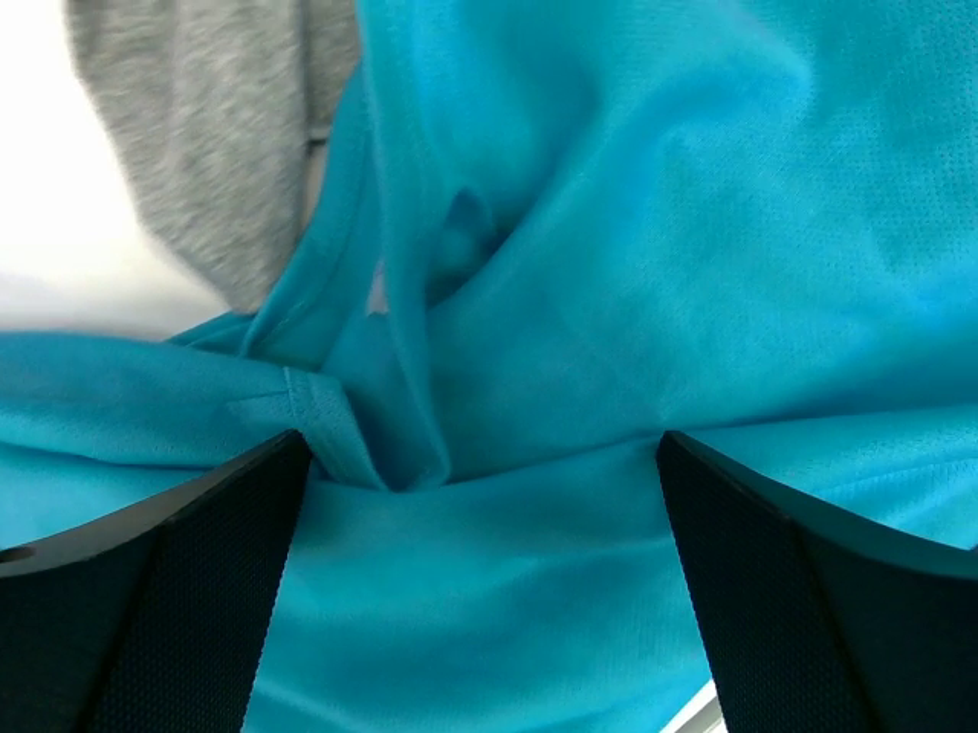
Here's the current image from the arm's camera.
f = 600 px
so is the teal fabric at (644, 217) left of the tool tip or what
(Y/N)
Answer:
N
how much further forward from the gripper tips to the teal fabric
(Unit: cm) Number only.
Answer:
3.8
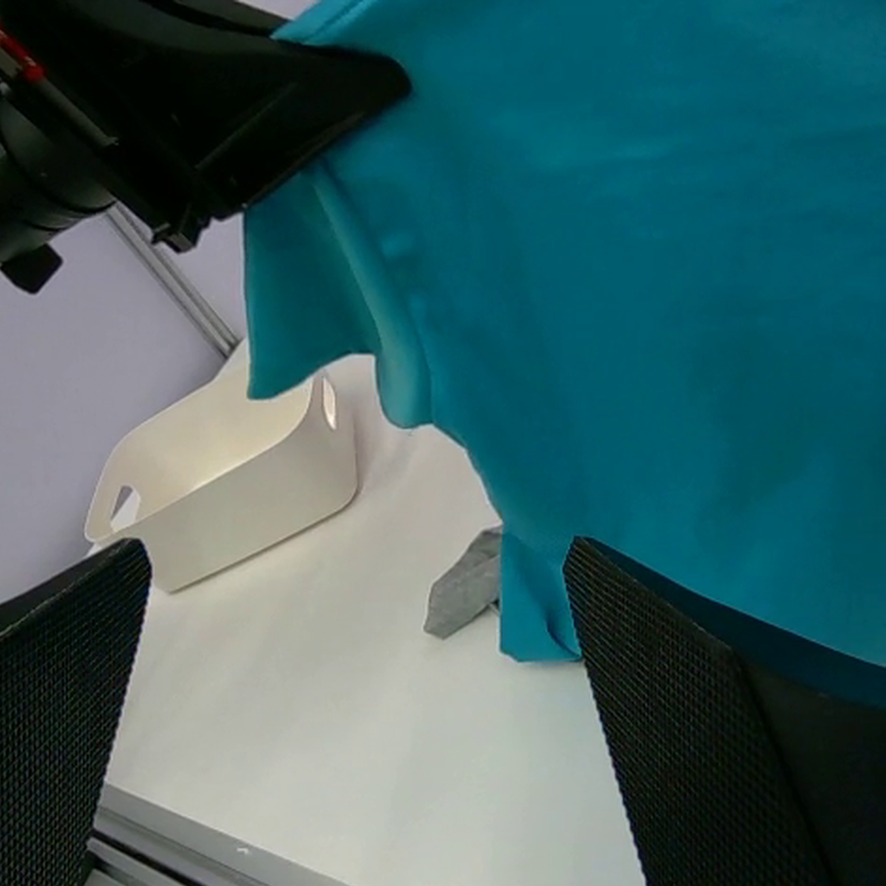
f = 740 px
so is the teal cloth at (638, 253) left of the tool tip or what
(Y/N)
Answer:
N
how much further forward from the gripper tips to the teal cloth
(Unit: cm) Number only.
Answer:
14.3
